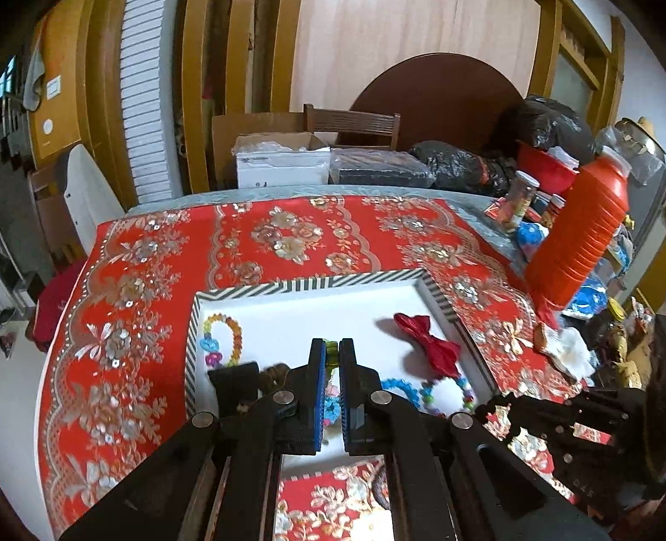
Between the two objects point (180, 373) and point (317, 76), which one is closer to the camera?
point (180, 373)

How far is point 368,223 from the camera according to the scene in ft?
1.734

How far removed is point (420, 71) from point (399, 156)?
1.814 feet

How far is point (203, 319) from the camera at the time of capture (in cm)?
30.2

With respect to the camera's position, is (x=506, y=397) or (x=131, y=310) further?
(x=131, y=310)

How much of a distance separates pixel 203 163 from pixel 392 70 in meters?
0.919

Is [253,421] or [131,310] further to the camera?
[131,310]

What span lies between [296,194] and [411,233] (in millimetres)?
279

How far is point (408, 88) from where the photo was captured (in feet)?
3.105

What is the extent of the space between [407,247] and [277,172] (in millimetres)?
404

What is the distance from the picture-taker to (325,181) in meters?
0.710

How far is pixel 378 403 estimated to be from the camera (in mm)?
72

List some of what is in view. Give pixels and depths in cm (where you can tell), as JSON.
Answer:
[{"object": "orange jug", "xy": [584, 232]}, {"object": "red bow", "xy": [431, 344], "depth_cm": 29.3}, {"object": "orange bead bracelet", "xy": [226, 338]}]

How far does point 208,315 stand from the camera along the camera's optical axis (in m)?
0.308

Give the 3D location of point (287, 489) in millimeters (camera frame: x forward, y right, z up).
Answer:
(179, -44, -206)

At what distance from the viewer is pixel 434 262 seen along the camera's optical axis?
460 mm

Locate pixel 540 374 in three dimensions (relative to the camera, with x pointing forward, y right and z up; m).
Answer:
(0.291, 0.329, -0.160)

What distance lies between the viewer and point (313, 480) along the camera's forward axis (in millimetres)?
190
